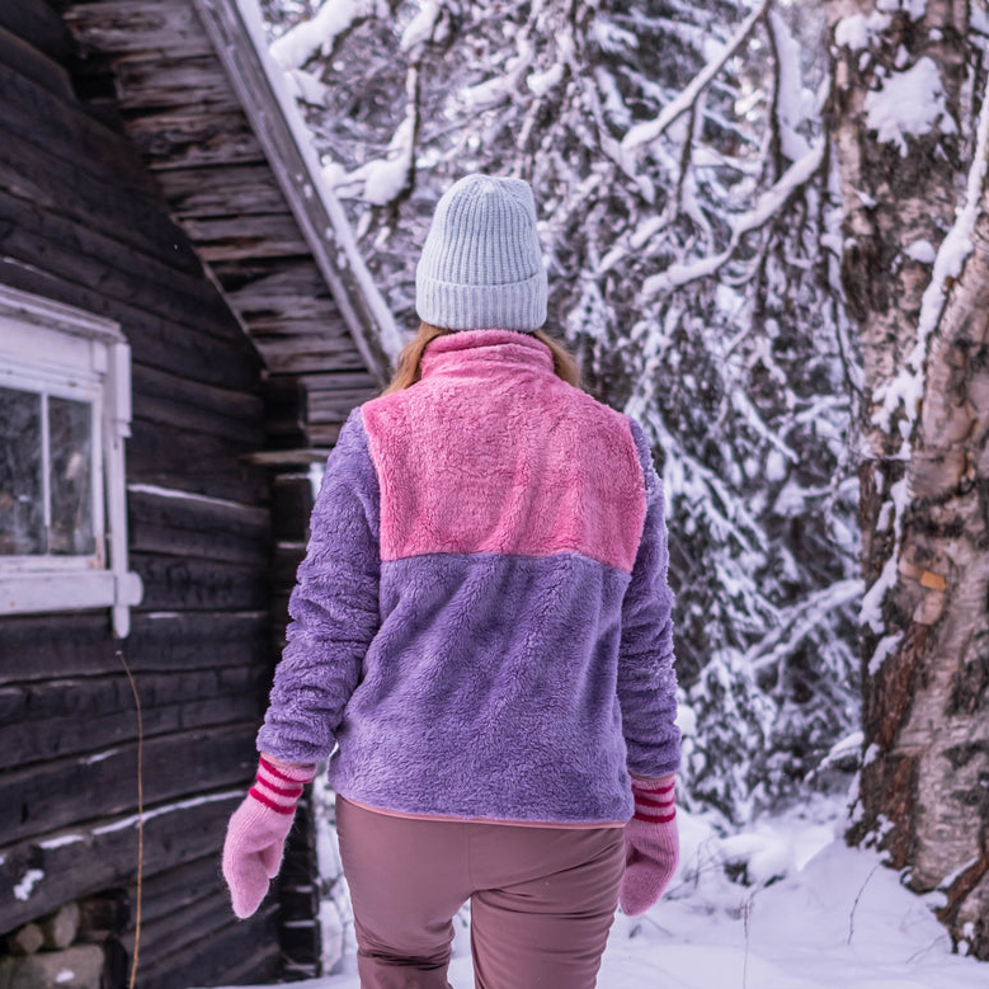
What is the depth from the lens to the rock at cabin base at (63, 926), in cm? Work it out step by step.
Opposite edges: (64, 905), (64, 949)
Physical size across the line of sight ≈ 17.2 cm
Apparent size = 949 - 905 = 44 px
Focal length ≈ 1210 px
Depth = focal length × physical size / apparent size = 1210 × 17.2 / 44 = 473.0 cm
